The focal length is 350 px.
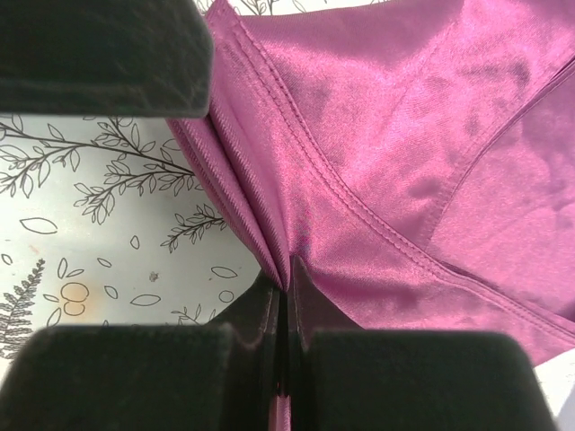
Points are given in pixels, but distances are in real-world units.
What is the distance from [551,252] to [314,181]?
0.576 feet

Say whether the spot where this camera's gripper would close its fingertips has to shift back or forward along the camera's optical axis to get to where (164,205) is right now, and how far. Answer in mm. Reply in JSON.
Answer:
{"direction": "back", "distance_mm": 19}

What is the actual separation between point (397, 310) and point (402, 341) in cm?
15.6

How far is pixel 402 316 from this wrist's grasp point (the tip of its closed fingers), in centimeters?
7.4

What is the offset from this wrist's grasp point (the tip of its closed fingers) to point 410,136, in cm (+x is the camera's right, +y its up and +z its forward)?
(5.5, 5.5, 0.5)

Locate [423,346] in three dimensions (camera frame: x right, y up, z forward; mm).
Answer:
(13, -12, 33)

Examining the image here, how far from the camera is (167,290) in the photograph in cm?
13.9

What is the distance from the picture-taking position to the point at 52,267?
0.12 metres

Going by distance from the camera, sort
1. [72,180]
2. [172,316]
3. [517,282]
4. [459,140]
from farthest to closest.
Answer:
[517,282] > [459,140] > [172,316] > [72,180]

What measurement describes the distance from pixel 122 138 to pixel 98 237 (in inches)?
1.42

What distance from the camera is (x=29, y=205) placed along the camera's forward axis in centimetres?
11.4

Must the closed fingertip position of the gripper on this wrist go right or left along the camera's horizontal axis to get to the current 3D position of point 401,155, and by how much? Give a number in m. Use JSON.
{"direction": "right", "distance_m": 0.051}

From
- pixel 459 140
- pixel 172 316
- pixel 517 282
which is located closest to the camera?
pixel 172 316

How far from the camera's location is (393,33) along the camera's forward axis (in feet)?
0.45

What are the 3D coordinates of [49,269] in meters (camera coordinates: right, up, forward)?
(-0.083, -0.018, 0.122)

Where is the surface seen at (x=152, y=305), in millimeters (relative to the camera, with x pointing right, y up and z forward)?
(-53, -34, 139)

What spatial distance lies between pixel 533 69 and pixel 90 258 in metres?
0.20

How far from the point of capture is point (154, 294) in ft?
0.45

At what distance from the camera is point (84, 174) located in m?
0.12

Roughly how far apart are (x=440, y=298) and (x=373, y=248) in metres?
0.06

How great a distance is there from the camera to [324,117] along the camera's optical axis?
5.38 inches

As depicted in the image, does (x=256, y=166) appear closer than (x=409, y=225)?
Yes

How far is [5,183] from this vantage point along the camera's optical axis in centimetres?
11.0

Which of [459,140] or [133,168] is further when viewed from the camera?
[459,140]

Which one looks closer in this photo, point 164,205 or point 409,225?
point 164,205

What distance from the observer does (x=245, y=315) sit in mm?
85

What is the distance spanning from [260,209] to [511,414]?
0.304 feet
